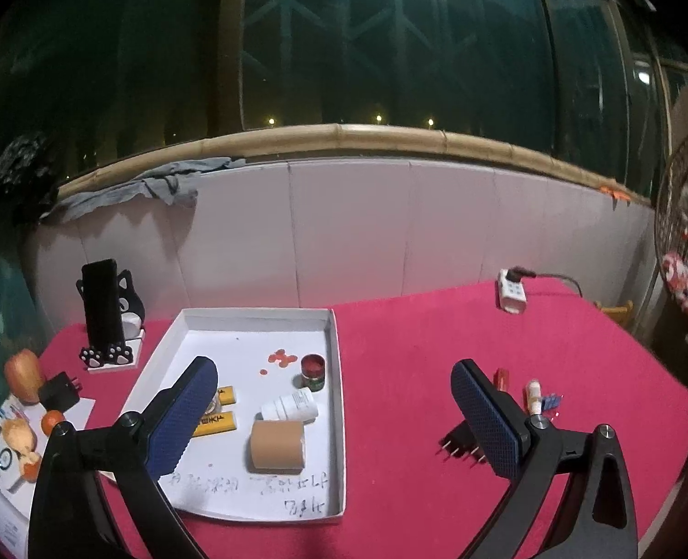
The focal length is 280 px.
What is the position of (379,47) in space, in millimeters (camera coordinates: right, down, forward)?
(90, -545, 492)

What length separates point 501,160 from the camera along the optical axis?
0.506 meters

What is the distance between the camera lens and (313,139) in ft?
1.325

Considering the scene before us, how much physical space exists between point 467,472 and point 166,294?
50.9cm

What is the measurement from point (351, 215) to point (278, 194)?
0.120 meters

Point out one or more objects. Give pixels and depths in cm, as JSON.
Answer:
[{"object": "white tray", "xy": [337, 397], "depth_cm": 29.8}, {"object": "small red-topped jar", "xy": [313, 371], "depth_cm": 31.3}, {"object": "red lighter", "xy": [500, 378], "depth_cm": 31.8}, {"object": "small white tube", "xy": [532, 393], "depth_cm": 28.1}, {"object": "black phone", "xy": [104, 303], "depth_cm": 31.8}, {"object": "cat stand", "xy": [128, 305], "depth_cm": 36.7}]

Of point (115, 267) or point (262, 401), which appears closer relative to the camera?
point (262, 401)

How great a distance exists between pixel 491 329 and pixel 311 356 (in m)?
0.307

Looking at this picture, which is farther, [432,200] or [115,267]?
[432,200]

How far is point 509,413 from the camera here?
68 millimetres

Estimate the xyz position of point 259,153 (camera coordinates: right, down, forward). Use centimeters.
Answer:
(-13.0, -19.8, 39.5)

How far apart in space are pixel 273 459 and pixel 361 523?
0.336 feet

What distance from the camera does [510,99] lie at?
598 millimetres

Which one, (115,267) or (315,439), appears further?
(115,267)

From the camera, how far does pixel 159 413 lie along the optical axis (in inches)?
2.54

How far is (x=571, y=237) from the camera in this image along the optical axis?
60.9cm

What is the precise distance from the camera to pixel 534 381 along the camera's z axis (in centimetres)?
29.5

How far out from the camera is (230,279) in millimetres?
439
